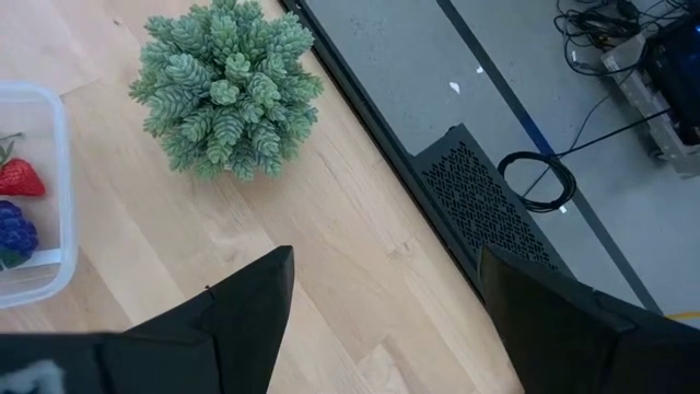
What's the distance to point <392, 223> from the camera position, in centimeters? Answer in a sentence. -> The distance from the camera to point <392, 223> is 40.2cm.
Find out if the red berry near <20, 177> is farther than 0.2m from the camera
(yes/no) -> yes
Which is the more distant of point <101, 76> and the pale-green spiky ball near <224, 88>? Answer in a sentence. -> Between point <101, 76> and the pale-green spiky ball near <224, 88>, the more distant from the lens is point <101, 76>.
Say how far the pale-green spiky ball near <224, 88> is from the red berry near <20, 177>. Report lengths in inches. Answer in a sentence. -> The distance separating the pale-green spiky ball near <224, 88> and the red berry near <20, 177> is roughly 8.0in.
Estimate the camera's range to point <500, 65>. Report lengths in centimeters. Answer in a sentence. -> Along the camera's viewing axis, point <500, 65> is 163.8cm out.
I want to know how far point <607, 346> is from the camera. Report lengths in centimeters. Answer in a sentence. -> In this image, the depth of point <607, 346> is roughly 5.8cm.
